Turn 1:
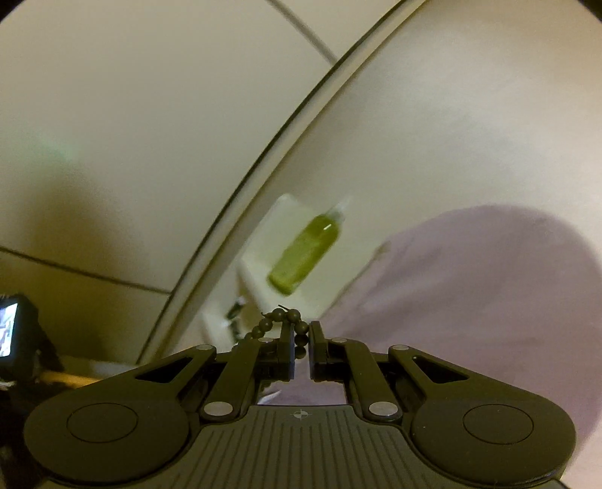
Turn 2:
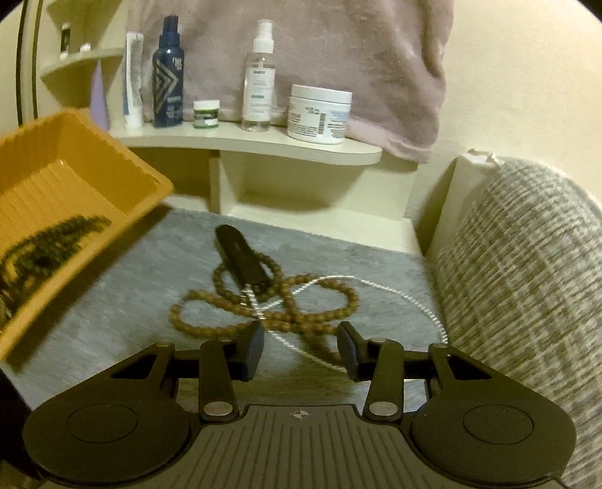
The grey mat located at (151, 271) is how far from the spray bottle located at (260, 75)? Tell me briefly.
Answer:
About 0.226 m apart.
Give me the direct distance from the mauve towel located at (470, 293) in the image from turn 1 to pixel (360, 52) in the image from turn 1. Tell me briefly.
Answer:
That's roughly 0.569 m.
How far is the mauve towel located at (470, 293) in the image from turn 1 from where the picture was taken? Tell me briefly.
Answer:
Estimated at 0.292 m.
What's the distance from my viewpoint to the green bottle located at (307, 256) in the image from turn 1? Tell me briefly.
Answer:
The green bottle located at (307, 256) in the image from turn 1 sits about 0.427 m away.
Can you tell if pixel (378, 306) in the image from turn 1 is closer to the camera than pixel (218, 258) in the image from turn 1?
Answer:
yes
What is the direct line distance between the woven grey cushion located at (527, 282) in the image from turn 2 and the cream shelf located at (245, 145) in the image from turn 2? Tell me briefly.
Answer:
approx 0.271 m
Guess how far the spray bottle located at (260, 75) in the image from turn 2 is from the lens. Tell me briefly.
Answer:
I'd estimate 0.249 m.
